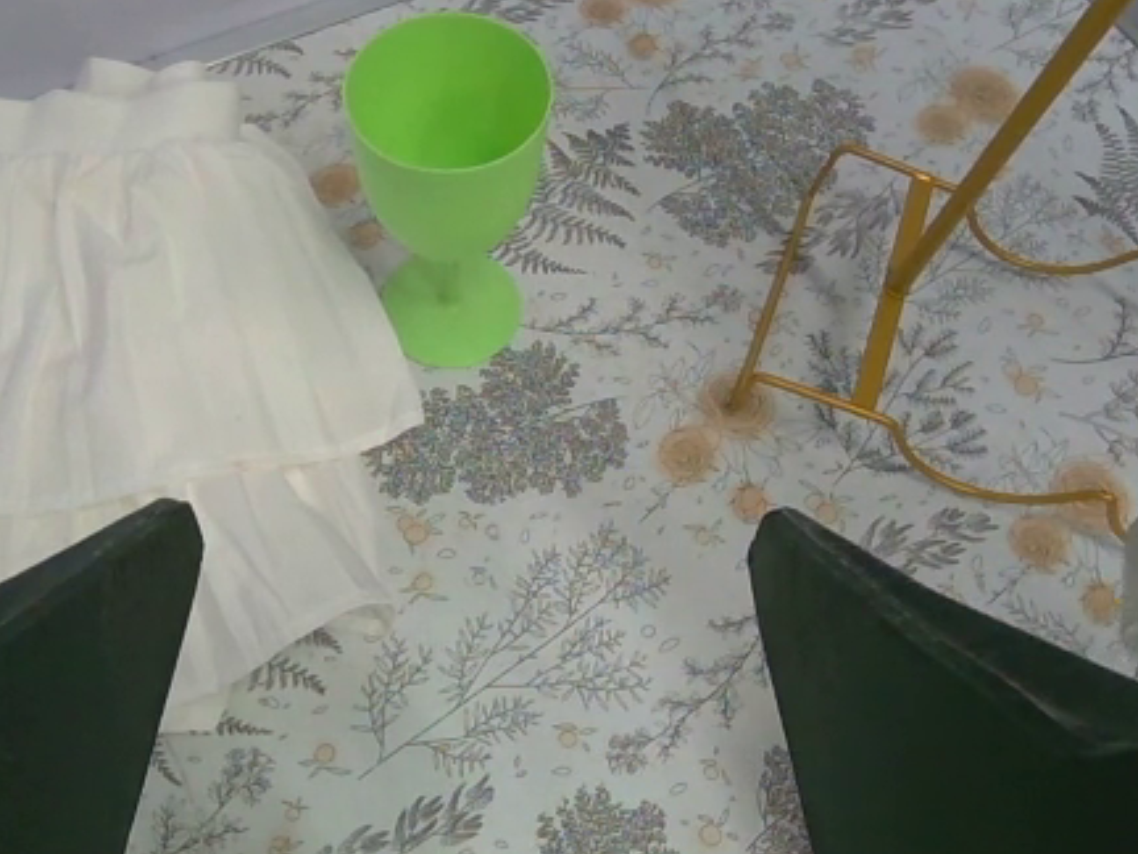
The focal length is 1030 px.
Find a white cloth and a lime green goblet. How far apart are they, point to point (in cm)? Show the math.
White cloth: pixel (122, 314), depth ≈ 47.7 cm
Lime green goblet: pixel (449, 90), depth ≈ 44.5 cm
Offset in the image plane ≈ 18.1 cm
Depth offset = 47.7 − 44.5 = 3.2 cm
Distance = √(offset in the image plane² + depth offset²) = √(18.1² + 3.2²) = 18.4 cm
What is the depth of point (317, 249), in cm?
51.8
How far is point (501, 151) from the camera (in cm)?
45.6
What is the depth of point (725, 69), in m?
0.633
